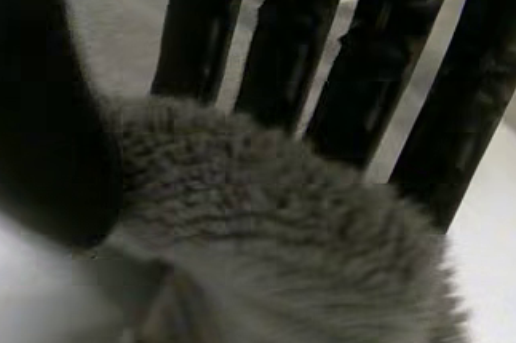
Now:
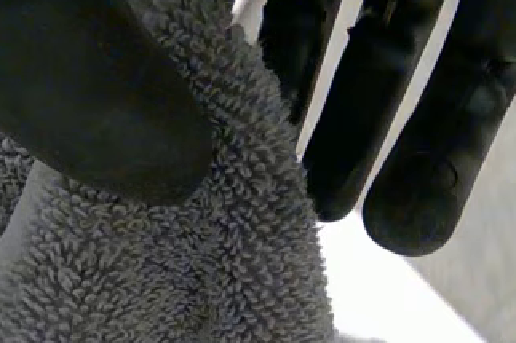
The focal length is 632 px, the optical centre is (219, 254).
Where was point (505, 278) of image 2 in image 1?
out of view
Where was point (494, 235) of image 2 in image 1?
out of view
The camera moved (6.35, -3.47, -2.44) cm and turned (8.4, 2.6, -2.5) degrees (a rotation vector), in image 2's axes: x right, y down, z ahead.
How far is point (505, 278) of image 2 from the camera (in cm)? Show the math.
Same point in image 1: out of view, so can't triangulate
Depth: about 63.4 cm
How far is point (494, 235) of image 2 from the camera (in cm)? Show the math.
Same point in image 1: out of view, so can't triangulate
Depth: about 64.7 cm
